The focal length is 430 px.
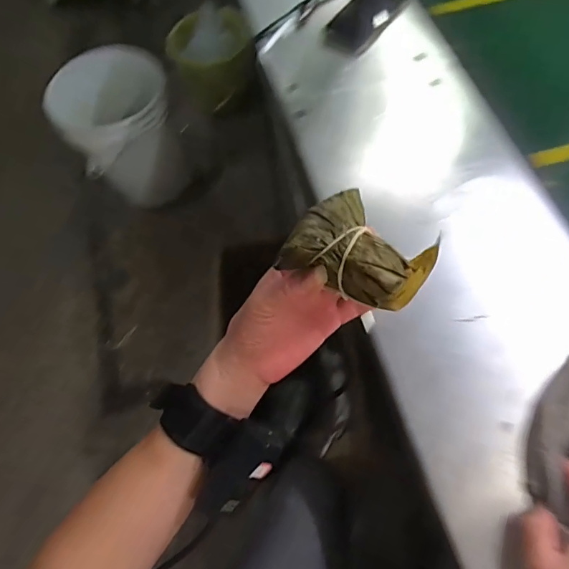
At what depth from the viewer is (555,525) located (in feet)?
1.180

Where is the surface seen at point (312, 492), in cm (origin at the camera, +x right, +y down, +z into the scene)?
(4.1, 25.5, 57.3)

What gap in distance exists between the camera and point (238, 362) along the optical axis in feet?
1.097

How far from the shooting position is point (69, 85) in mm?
1190

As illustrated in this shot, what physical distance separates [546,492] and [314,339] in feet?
0.810

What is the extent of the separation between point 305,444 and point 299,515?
1.716 ft

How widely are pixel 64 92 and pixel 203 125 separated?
44.6 cm

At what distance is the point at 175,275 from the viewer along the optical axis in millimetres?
1384

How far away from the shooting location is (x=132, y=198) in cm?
130.3

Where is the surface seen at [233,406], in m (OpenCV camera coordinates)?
(-0.035, 0.090, 0.347)

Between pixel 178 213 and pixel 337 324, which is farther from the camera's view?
pixel 178 213

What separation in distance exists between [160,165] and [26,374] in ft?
2.125

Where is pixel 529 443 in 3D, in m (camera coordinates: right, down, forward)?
(0.232, 0.146, 0.402)

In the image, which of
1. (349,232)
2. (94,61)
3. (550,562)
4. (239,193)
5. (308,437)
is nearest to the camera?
(349,232)

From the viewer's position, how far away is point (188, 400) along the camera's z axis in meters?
0.336

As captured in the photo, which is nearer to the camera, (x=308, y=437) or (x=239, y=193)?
(x=308, y=437)

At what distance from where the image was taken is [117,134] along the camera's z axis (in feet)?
3.723

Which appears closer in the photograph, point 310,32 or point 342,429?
point 310,32

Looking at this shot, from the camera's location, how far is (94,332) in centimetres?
129.3

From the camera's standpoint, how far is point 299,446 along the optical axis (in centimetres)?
102.5

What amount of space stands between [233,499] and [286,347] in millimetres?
108

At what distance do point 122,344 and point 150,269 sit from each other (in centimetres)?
24.8

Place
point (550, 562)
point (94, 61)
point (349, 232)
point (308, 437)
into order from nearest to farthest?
point (349, 232) → point (550, 562) → point (308, 437) → point (94, 61)
